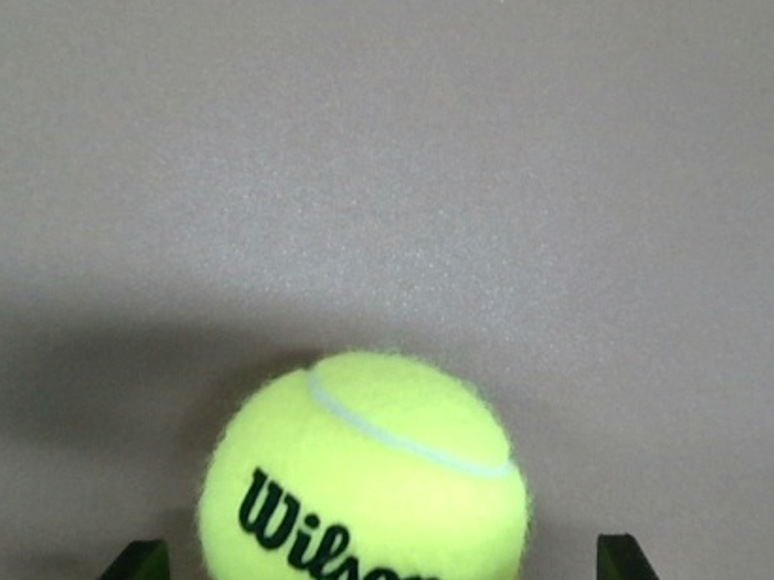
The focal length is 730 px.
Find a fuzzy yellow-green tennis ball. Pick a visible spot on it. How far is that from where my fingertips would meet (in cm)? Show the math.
Where the fingertips would meet: pixel (385, 575), depth ≈ 16.4 cm
Fuzzy yellow-green tennis ball: pixel (364, 505), depth ≈ 12.6 cm
Forward = object depth − fingertip depth = 12.6 − 16.4 = -3.8 cm
Right of the fingertips ≈ -0.1 cm
Down from the fingertips ≈ -2.6 cm
Distance = √(forward² + right² + down²) = √((-3.8)² + (-0.1)² + (-2.6)²) = 4.6 cm
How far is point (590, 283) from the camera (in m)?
0.200
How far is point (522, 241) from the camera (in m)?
0.196
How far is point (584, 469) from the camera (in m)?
0.199
